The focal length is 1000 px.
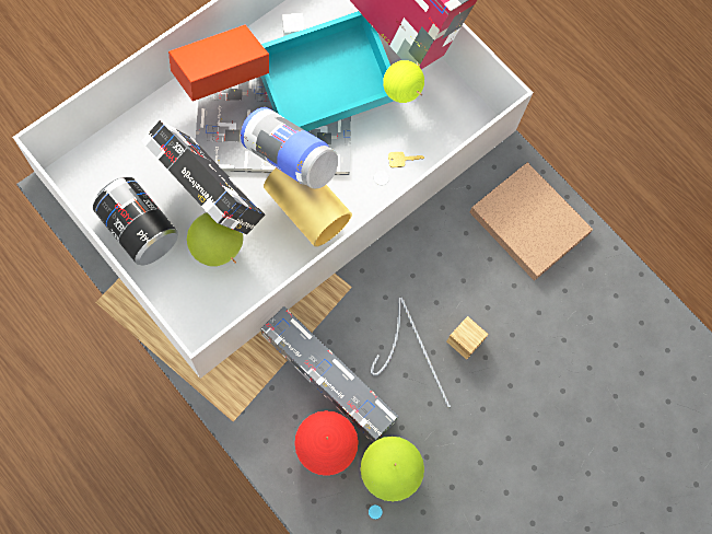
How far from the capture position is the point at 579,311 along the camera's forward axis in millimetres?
1431

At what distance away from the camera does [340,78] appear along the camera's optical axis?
1.493m

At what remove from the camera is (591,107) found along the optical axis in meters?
2.456

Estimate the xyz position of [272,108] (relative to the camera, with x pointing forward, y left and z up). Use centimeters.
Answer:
(149.0, 12.5, 23.7)

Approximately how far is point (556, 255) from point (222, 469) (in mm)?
1013

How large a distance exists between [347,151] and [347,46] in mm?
163

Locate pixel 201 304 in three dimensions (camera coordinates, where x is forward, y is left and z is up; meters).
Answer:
(1.402, 0.218, -0.053)

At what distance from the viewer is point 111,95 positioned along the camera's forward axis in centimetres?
142.5

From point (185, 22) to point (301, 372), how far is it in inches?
20.59

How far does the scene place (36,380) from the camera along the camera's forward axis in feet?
7.130

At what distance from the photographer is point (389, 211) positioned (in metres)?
1.371

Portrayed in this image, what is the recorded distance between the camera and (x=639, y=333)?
1426 mm

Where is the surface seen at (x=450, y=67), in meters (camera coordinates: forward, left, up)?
(1.542, -0.145, 0.308)

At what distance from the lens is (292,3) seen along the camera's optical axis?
5.130 ft

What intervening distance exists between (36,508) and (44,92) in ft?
3.240

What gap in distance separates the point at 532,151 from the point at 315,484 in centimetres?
59.0

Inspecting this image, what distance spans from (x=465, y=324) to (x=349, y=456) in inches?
9.70

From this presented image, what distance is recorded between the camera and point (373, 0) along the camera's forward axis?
1422 millimetres
